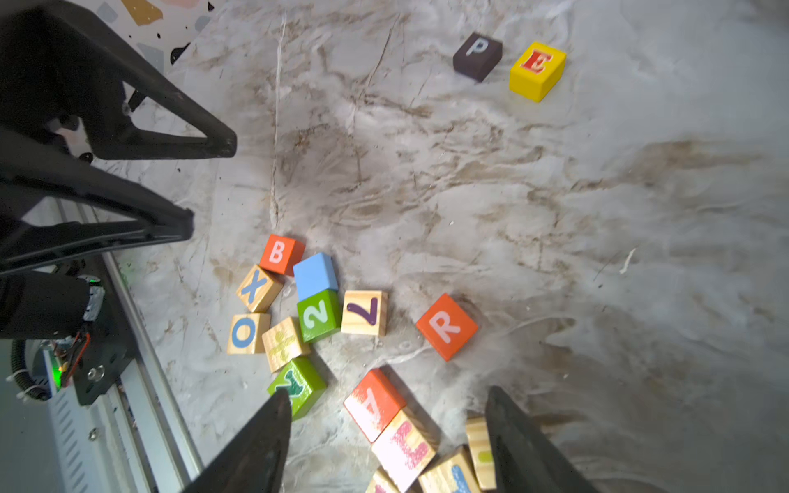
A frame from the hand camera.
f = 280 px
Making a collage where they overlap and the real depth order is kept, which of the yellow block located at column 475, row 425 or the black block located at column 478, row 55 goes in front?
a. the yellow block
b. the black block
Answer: a.
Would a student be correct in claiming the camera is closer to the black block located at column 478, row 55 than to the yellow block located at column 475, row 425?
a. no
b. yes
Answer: a.
